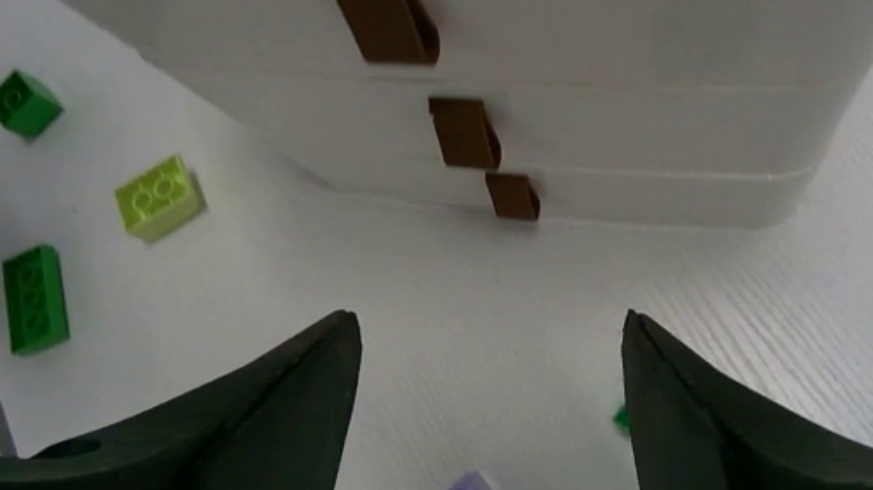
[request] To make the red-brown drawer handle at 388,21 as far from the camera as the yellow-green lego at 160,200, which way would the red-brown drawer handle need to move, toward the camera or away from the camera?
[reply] away from the camera
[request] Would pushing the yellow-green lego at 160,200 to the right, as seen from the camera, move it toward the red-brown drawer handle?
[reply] yes
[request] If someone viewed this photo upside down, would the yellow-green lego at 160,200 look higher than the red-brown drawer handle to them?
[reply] yes
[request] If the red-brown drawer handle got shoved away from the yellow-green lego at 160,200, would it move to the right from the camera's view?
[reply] yes
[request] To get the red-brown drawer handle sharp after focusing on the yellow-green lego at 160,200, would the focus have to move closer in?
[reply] yes
